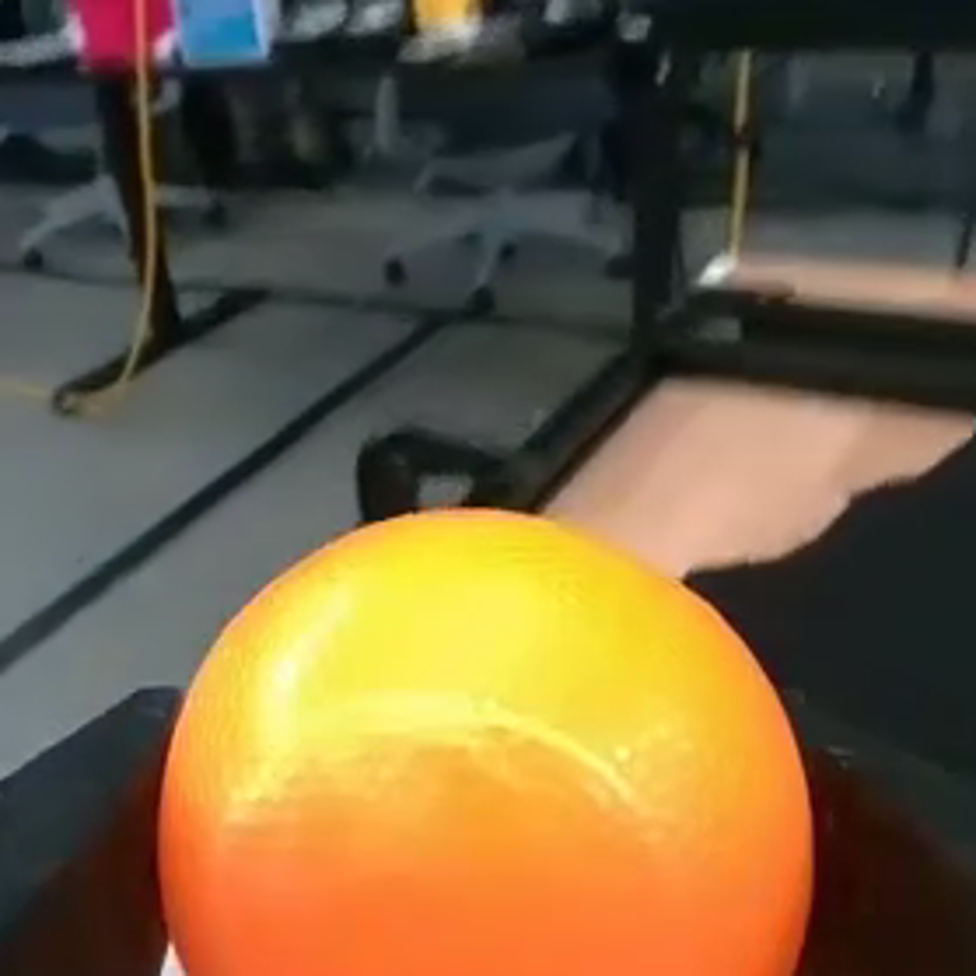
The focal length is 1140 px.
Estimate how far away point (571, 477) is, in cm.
49.8
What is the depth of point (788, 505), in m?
0.456
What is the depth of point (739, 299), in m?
0.599
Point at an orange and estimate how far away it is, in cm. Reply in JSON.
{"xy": [491, 855], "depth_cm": 7.4}
